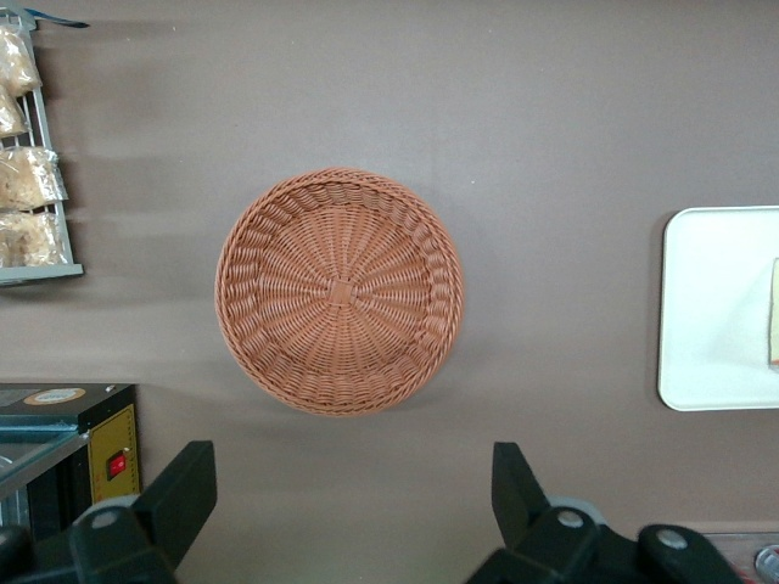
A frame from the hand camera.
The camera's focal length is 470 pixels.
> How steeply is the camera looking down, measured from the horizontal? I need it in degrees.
84
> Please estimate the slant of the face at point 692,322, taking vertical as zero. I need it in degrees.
90
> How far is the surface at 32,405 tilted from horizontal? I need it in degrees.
89
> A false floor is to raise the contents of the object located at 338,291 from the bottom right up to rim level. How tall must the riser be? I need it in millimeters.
45
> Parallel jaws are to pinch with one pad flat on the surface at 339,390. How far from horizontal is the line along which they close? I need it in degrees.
37
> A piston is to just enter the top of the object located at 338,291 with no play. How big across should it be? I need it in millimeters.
273
